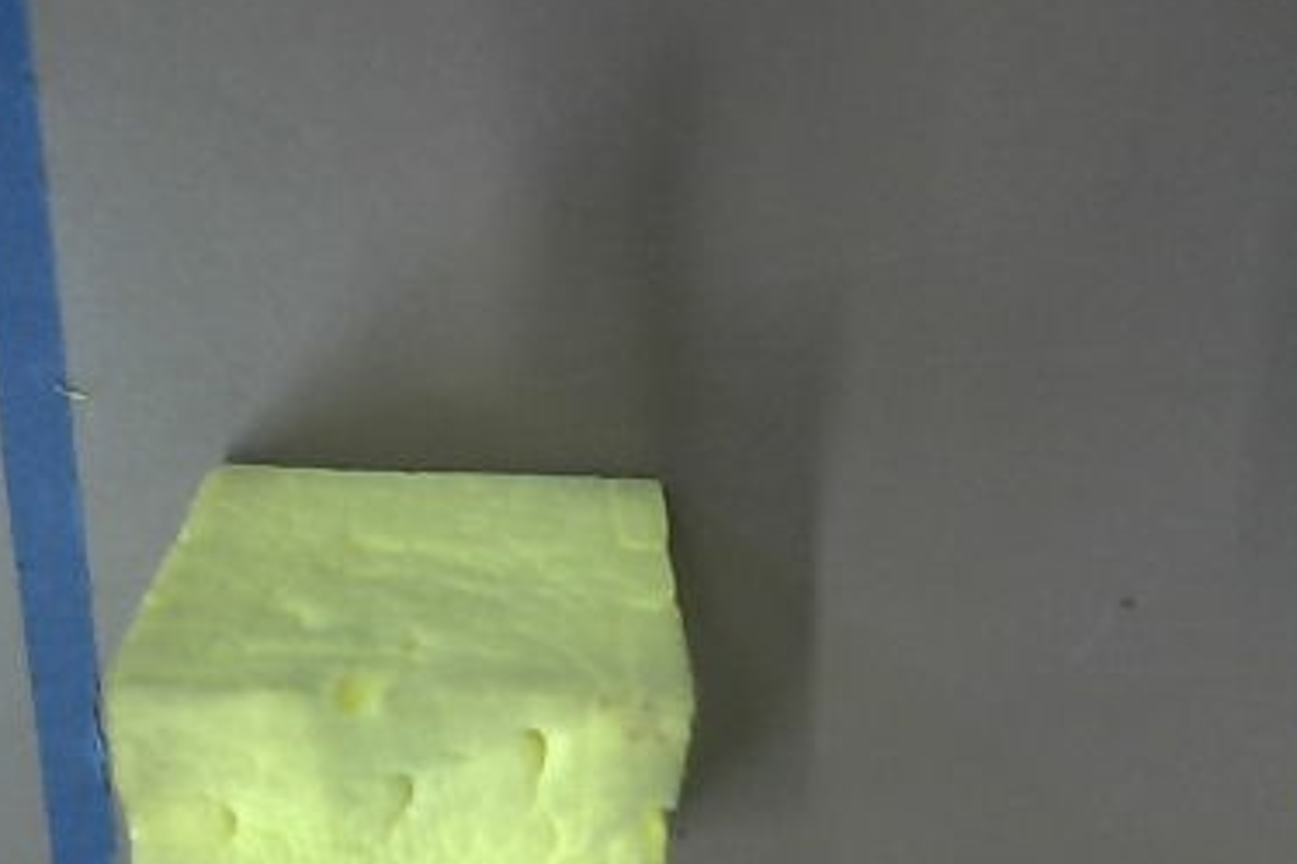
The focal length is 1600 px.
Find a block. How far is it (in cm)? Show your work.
Position in the image: (407, 695)
Endpoints: (118, 788), (666, 810)
Apparent span = sqrt((666 - 118)^2 + (810 - 788)^2) = 548 px
Real span ≈ 5.8 cm
Distance from the camera = focal length * real span / apparent span = 1600 * 5.8 / 548 = 16.9 cm
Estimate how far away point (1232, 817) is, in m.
0.241
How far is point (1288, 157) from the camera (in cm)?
20.6
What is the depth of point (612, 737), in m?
0.168
